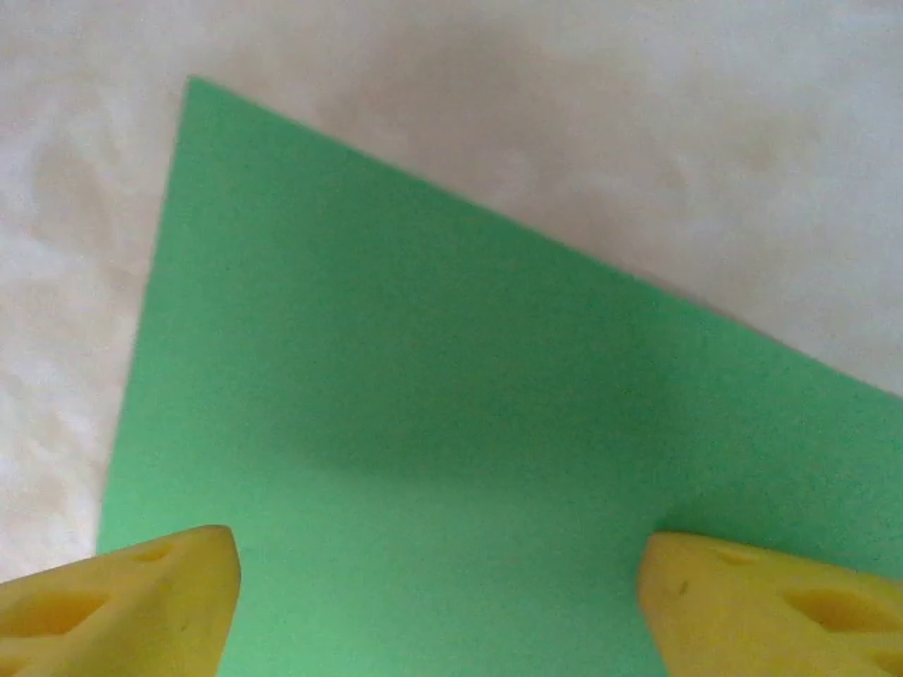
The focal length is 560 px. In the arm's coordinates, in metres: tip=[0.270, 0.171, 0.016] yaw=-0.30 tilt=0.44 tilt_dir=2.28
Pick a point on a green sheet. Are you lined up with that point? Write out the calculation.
Green sheet: pixel (440, 416)
Going straight down, the gripper lands at: (470, 531)
Gap right in the picture ~ -0.006 m
Gap up in the picture ~ 0.021 m
Picture right, in the arm's axes = (cos(yaw), sin(yaw)) = (cos(-0.30), sin(-0.30)) = (0.955, -0.296)
Picture up, in the arm's axes = (-sin(yaw), cos(yaw)) = (0.296, 0.955)
Move = gap right * picture right + gap up * picture up = -0.006 * (0.955, -0.296) + 0.021 * (0.296, 0.955) = (0.000, 0.022) m
Goal = tip + move = (0.270, 0.171) + (0.000, 0.022) = (0.270, 0.193) m
Length of the move = sqrt(0.000**2 + 0.022**2) = 0.022 m
Lined up (within 0.02 m)? 0.022 >= 0.02, so no
